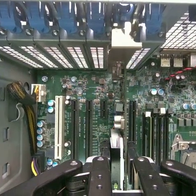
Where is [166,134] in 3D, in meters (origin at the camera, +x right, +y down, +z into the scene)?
(0.097, 0.053, 0.222)

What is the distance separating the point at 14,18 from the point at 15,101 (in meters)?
0.106

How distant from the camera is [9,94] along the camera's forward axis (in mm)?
182

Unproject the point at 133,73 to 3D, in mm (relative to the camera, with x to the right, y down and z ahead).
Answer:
(52, -36, 232)

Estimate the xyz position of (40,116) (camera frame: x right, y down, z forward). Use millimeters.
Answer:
(-80, 27, 232)

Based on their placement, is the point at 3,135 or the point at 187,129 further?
the point at 187,129

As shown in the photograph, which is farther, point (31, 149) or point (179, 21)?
point (31, 149)

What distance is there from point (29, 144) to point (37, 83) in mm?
86

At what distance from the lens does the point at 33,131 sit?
0.223 metres

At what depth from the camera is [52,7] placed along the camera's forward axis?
11.3 cm

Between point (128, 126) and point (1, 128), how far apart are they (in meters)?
0.153

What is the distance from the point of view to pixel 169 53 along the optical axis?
0.205m

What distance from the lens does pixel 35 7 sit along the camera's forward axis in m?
0.109

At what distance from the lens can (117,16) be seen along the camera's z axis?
11.8cm

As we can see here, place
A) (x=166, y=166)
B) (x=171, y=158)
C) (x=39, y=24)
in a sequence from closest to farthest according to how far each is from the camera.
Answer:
1. (x=166, y=166)
2. (x=39, y=24)
3. (x=171, y=158)

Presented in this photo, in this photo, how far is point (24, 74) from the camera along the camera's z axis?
213 millimetres

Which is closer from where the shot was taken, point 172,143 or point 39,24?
point 39,24

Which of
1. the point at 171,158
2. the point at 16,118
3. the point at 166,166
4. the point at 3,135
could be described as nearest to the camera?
the point at 166,166

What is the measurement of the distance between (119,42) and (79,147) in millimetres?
161

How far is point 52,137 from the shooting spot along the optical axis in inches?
9.08

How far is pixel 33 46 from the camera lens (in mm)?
140

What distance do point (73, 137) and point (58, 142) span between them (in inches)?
0.86

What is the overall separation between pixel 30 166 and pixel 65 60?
155 mm
